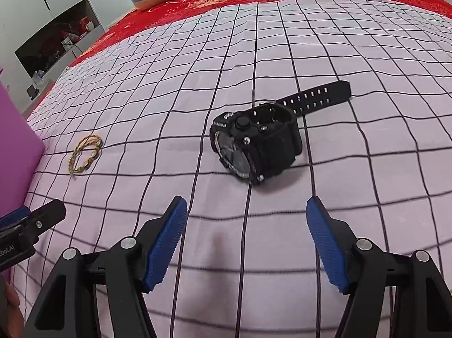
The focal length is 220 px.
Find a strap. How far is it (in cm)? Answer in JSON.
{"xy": [320, 97], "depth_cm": 18.5}
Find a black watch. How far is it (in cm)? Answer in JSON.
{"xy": [256, 143], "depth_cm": 12.9}
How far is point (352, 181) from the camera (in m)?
0.142
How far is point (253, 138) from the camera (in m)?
0.129
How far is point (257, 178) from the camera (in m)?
0.146
